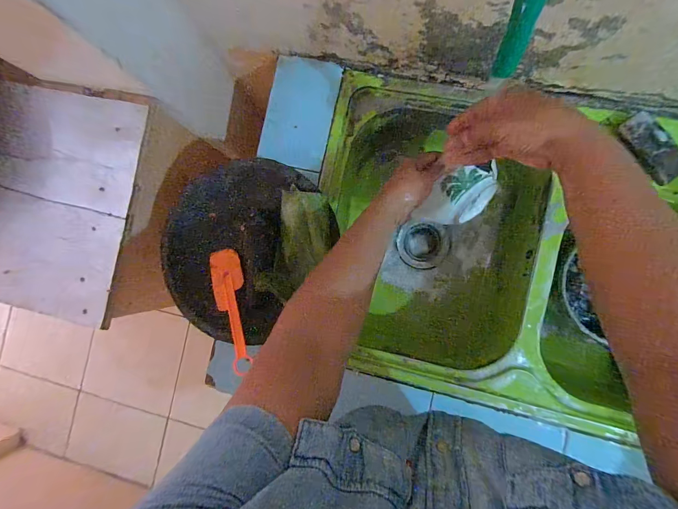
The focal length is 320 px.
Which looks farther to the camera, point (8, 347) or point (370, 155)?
point (8, 347)

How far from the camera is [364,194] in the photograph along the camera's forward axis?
568 millimetres

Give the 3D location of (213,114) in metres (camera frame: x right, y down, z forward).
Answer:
(-0.244, -0.272, 0.629)

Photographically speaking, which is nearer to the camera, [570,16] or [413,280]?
[570,16]

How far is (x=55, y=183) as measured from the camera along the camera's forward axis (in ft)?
1.663

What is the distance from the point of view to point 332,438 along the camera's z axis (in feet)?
0.750

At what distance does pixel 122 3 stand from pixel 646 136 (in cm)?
74.6

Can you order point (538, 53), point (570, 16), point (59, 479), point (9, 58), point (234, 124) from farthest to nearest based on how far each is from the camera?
1. point (59, 479)
2. point (234, 124)
3. point (9, 58)
4. point (538, 53)
5. point (570, 16)

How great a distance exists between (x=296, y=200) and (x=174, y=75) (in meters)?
0.312

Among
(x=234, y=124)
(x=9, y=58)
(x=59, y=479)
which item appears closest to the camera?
(x=9, y=58)

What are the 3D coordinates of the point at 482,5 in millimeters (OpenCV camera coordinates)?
(162, -280, 365)

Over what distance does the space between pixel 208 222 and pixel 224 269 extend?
0.078m

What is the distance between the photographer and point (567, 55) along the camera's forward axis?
0.422 meters

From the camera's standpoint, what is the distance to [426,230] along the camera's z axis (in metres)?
0.688

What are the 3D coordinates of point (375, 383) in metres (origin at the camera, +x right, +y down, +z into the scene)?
(0.058, 0.202, 0.506)

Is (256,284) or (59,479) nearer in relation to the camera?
(256,284)

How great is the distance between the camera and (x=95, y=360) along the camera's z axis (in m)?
1.429

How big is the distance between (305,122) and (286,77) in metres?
0.080

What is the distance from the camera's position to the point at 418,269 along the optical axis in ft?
2.256

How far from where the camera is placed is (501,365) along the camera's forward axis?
507 millimetres

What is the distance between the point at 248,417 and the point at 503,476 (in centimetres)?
19.5

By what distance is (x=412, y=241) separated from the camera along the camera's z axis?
691mm

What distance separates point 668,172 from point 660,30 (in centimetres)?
20.3
